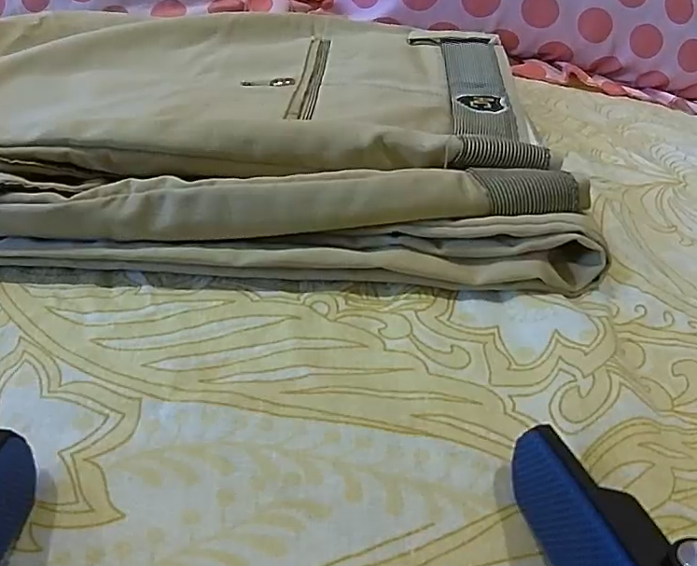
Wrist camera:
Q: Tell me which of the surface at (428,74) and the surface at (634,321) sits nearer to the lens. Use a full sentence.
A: In the depth comparison of the surface at (428,74) and the surface at (634,321), the closer one is the surface at (634,321).
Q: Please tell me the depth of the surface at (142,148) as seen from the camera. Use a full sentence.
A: The scene depth at the surface at (142,148) is 158 millimetres.
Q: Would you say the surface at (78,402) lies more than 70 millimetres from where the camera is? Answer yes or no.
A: Yes.
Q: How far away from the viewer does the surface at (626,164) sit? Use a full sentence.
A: The camera is separated from the surface at (626,164) by 257 millimetres.
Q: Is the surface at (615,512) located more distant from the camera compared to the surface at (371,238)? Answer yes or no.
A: No.
